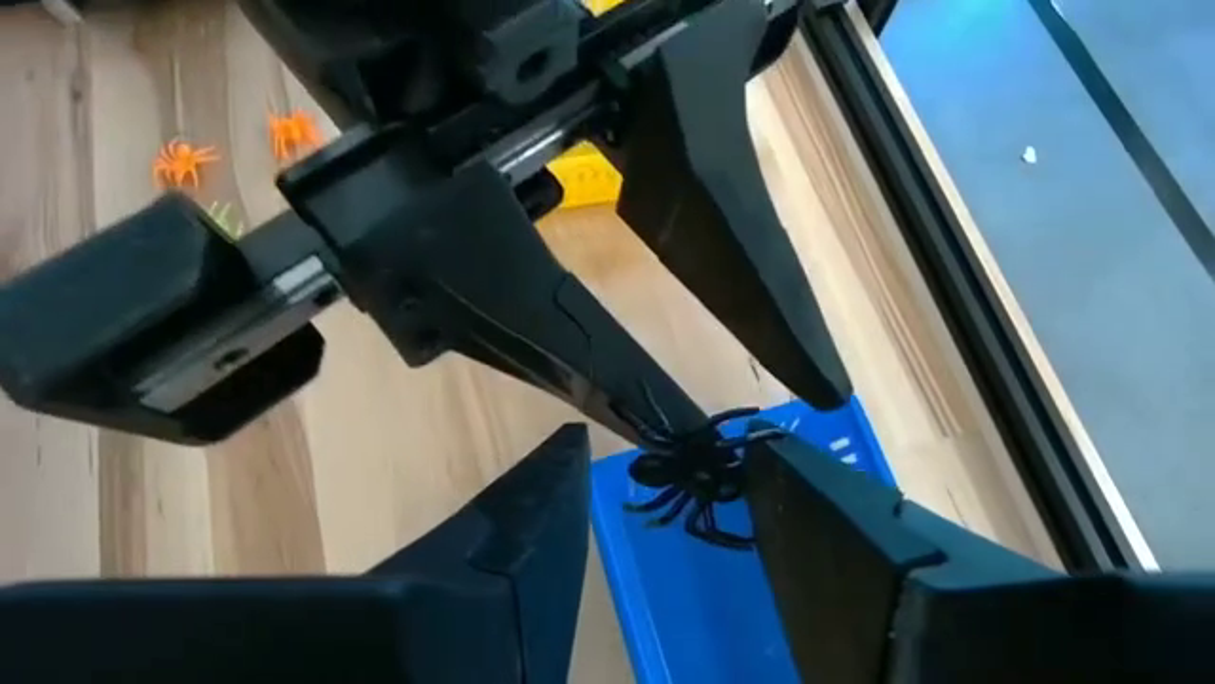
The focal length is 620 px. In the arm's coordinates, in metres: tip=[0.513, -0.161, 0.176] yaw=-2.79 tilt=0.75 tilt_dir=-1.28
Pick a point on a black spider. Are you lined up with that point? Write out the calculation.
Black spider: pixel (693, 481)
Going straight down, the gripper lands at: (677, 455)
Offset right in the image ≈ 0.004 m
Offset up in the image ≈ -0.004 m
Image right, in the arm's axes = (cos(yaw), sin(yaw)) = (cos(-2.79), sin(-2.79)) = (-0.939, -0.344)
Image up, in the arm's axes = (-sin(yaw), cos(yaw)) = (0.344, -0.939)
Move = offset right × image right + offset up × image up = 0.004 × (-0.939, -0.344) + (-0.004) × (0.344, -0.939) = (-0.005, 0.002) m
Target = tip + move = (0.513, -0.161) + (-0.005, 0.002) = (0.508, -0.159) m
Length of the move = √((-0.005)² + 0.002²) = 0.005 m
Lined up (within 0.02 m)? 0.005 < 0.02, so yes
